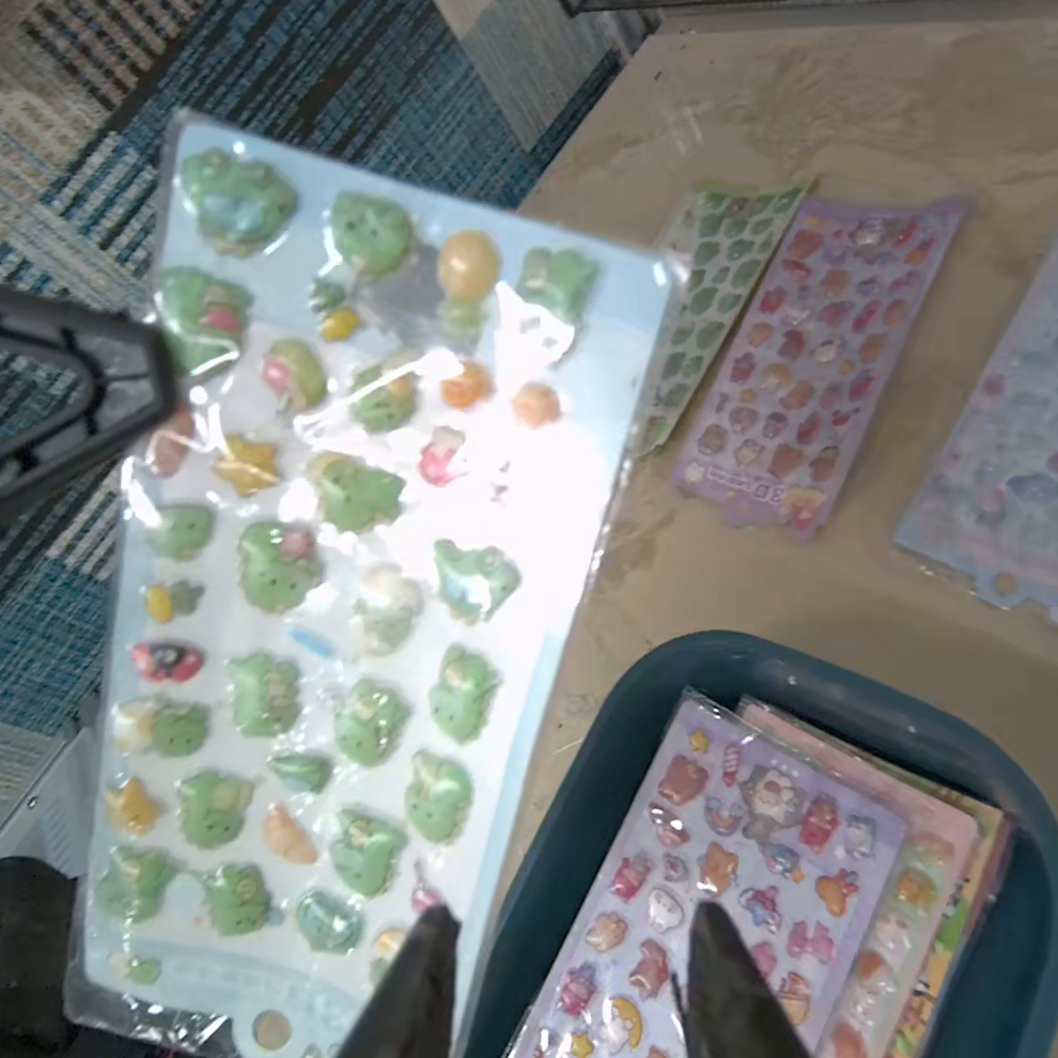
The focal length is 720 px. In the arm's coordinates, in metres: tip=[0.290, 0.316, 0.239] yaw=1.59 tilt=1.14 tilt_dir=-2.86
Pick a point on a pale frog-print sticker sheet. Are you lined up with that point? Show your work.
Pale frog-print sticker sheet: at (335, 574)
Where the gripper would land if lowered straight down: (877, 1031)
Gap right in the image ≈ -0.055 m
Gap up in the image ≈ 0.069 m
Image right, in the arm's axes = (cos(yaw), sin(yaw)) = (cos(1.59), sin(1.59)) = (-0.019, 1.000)
Image up, in the arm's axes = (-sin(yaw), cos(yaw)) = (-1.000, -0.019)
Move = gap right × image right + gap up × image up = -0.055 × (-0.019, 1.000) + 0.069 × (-1.000, -0.019) = (-0.068, -0.056) m
Target = tip + move = (0.290, 0.316) + (-0.068, -0.056) = (0.222, 0.260) m
Length of the move = √((-0.068)² + (-0.056)²) = 0.088 m
Lined up (within 0.02 m)? 0.088 ≥ 0.02, so no
